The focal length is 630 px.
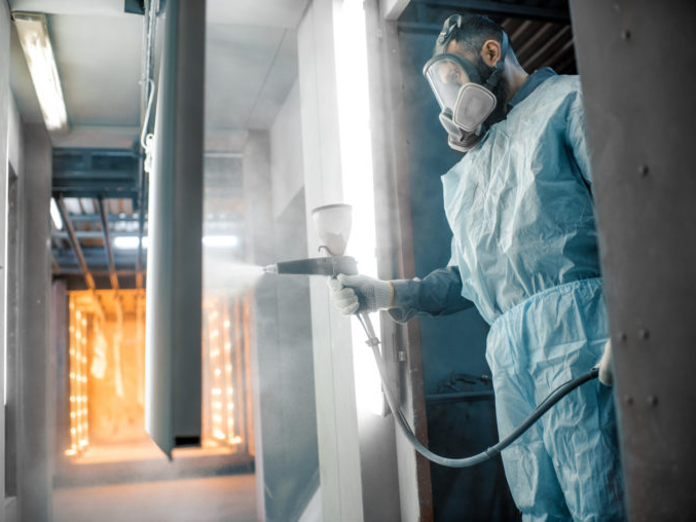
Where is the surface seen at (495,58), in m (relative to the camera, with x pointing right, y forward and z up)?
(0.39, 1.67, 0.54)

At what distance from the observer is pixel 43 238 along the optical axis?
439cm

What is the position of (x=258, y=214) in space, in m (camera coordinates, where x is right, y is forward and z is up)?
(-0.66, 4.59, 0.34)

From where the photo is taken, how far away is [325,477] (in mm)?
2618

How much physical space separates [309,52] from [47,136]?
8.64 feet

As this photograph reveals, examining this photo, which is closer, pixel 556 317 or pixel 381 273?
pixel 556 317

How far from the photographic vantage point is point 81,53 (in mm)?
3757

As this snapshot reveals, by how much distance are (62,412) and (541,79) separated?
310 inches

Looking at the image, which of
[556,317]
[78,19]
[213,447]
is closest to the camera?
[556,317]

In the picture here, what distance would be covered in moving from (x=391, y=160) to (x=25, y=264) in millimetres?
3223

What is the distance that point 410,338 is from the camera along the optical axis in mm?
2022

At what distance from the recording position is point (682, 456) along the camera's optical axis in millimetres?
667

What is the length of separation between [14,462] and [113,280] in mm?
4933

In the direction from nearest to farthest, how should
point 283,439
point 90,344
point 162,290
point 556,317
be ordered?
point 162,290
point 556,317
point 283,439
point 90,344

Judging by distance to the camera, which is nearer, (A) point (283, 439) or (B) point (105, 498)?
(A) point (283, 439)

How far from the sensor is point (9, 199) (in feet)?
13.4

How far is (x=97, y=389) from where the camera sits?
9.97 m

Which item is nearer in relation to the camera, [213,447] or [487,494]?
[487,494]

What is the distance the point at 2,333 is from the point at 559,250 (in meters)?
2.02

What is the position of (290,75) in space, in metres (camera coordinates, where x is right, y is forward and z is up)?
(-0.35, 3.80, 1.13)

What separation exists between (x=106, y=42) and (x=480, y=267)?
2.98m

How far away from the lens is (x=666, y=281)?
69cm

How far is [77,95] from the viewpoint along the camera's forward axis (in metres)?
4.32
